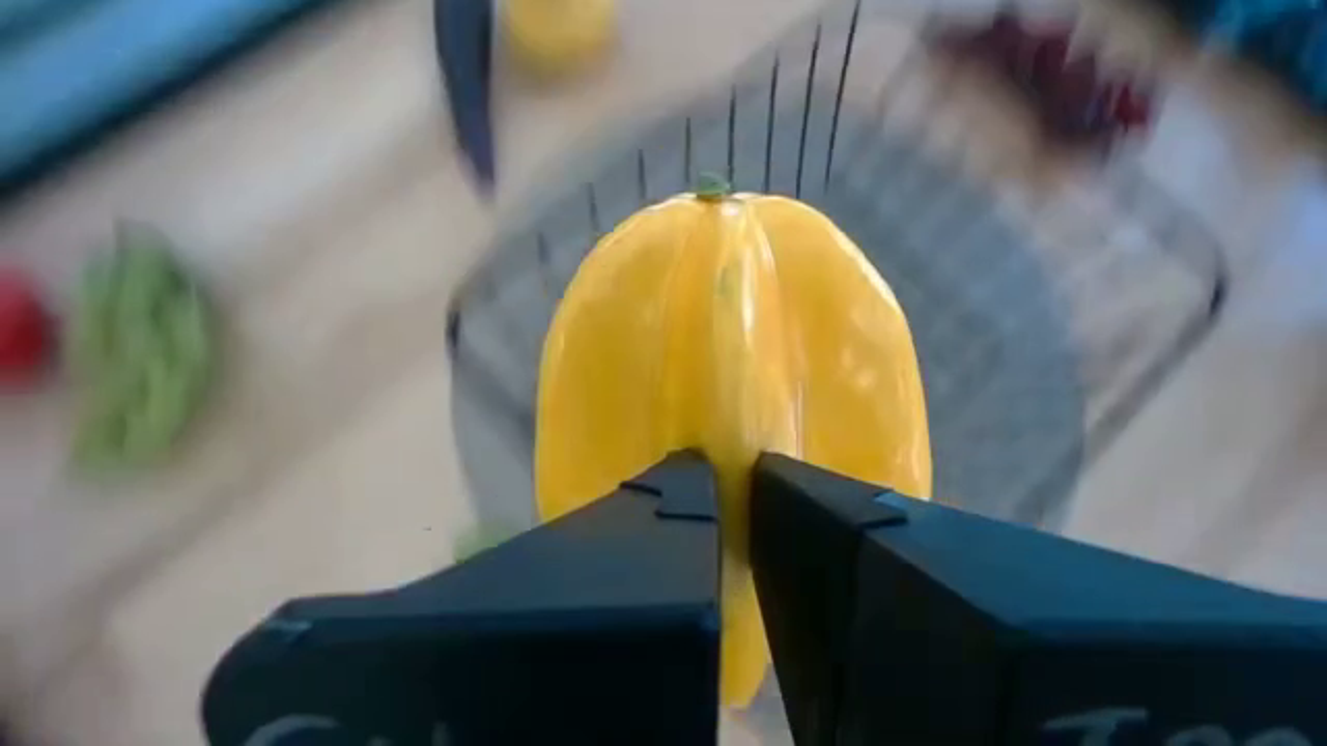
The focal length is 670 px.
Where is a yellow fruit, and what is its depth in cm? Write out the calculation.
Location: (577, 40)
Endpoints: (506, 39), (612, 39)
Size in pixels = 612 - 506 = 106 px
Real size ≈ 7.2 cm
Depth = focal length · real size / size in pixels = 670 · 7.2 / 106 = 45.5 cm
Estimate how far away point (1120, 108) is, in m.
0.490
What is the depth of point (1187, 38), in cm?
51.5
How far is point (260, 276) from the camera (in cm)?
41.0
